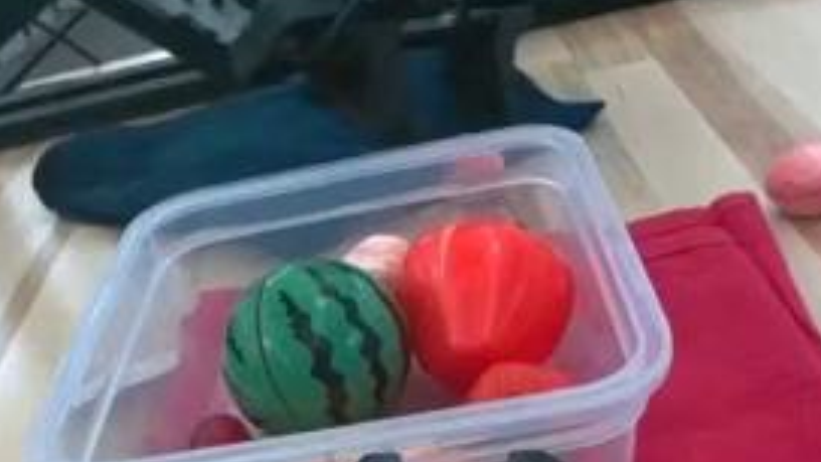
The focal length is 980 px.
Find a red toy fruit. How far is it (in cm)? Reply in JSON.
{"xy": [484, 273], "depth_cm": 32.0}
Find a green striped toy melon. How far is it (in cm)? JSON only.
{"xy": [315, 333], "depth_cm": 30.3}
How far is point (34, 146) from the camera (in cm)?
71.1
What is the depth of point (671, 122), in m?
0.504
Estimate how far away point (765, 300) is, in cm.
34.0
